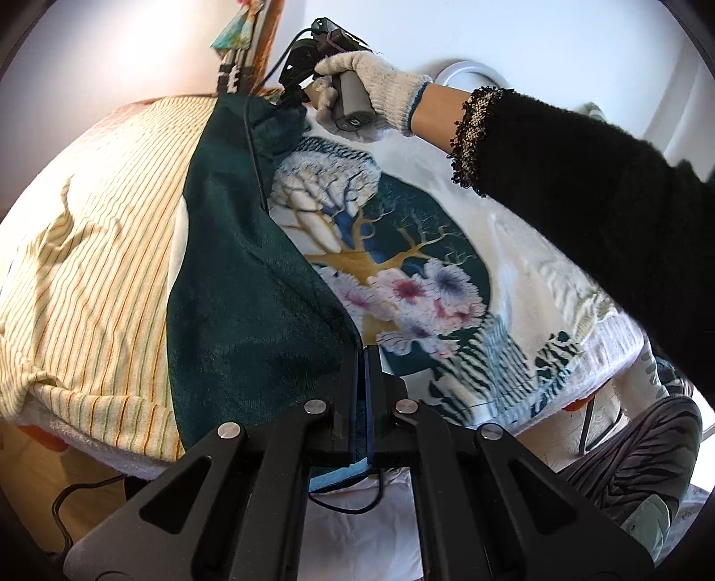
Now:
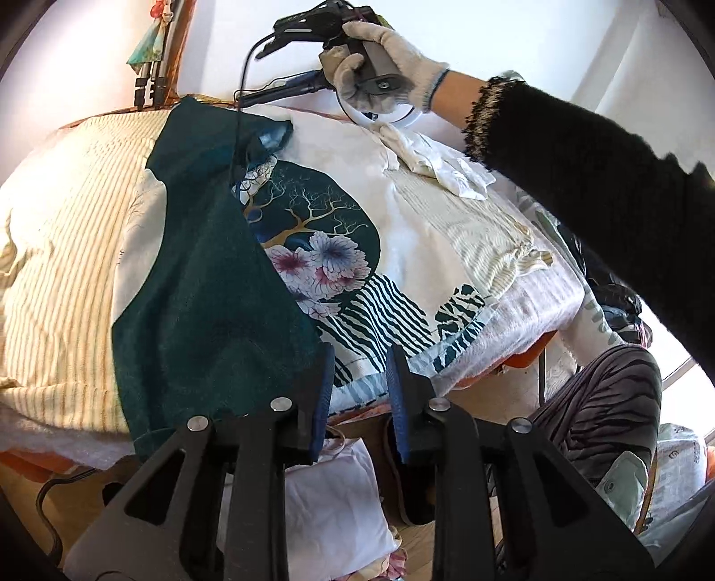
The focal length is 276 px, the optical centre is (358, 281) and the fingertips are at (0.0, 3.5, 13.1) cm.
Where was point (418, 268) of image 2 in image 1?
[520, 308]
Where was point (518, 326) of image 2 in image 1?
[594, 375]
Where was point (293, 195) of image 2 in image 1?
[403, 213]
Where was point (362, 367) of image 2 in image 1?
[483, 412]
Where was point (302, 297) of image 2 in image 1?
[423, 333]
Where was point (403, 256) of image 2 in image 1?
[508, 294]
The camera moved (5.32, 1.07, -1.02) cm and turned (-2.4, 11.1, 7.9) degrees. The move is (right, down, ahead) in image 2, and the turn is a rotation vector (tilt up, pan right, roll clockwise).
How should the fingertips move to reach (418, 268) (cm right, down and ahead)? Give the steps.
In image 1: (520, 308)
Lens distortion: too large to triangulate
Depth by eye: about 28.0 cm
Right of the camera: about 6.3 cm
Down from the camera: about -1.4 cm
From the fingertips = (right, down, depth) - fingertips = (6.3, -1.4, 28.0) - (0.0, 3.5, 13.1) = (6.3, -4.9, 14.9) cm
Between the fingers? no
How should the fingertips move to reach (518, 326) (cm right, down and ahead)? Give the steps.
In image 1: (594, 375)
Lens distortion: too large to triangulate
Depth by eye: about 29.1 cm
Right of the camera: about 19.4 cm
Down from the camera: about 5.5 cm
From the fingertips = (right, down, depth) - fingertips = (19.4, 5.5, 29.1) - (0.0, 3.5, 13.1) = (19.4, 2.0, 16.0) cm
Between the fingers? no
